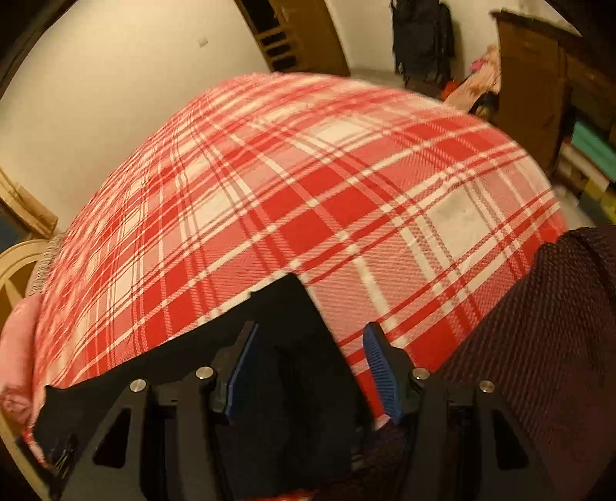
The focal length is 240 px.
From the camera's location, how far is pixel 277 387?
5.41 inches

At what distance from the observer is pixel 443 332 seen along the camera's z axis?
0.12 meters

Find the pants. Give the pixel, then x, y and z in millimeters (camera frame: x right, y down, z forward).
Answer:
(285, 347), at (-17, 55, 150)

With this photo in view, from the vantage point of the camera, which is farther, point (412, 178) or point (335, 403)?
point (412, 178)

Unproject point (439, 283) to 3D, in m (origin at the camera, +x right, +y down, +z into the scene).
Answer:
(0.084, 0.013, 0.139)

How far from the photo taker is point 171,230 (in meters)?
0.28

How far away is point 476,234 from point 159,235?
364 millimetres

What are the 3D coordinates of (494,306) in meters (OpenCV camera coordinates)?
(0.118, 0.027, 0.116)

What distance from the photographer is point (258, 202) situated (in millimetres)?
231

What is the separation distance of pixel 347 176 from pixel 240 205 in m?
0.12

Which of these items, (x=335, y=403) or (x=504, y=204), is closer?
(x=335, y=403)

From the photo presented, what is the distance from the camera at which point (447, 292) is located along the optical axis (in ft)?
0.44

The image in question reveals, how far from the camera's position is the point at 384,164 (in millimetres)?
205

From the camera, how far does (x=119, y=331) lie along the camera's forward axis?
0.22 m

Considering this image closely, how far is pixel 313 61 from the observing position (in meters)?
1.68

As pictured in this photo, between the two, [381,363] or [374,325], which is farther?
[374,325]

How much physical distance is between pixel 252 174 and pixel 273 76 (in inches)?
25.30

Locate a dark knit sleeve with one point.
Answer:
(539,328)

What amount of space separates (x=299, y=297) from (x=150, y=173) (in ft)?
1.83
